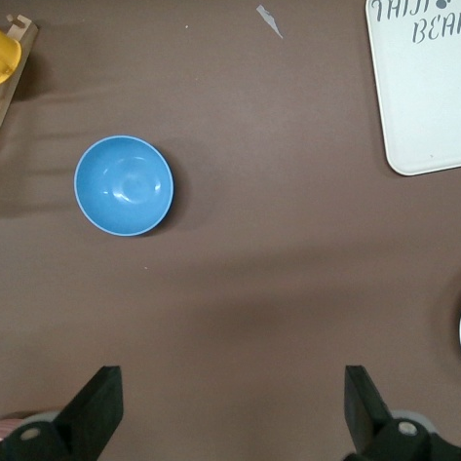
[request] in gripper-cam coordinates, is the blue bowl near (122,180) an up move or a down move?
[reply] up
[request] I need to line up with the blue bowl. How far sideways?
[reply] left: 187 millimeters
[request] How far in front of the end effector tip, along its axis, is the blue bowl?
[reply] 390 millimeters
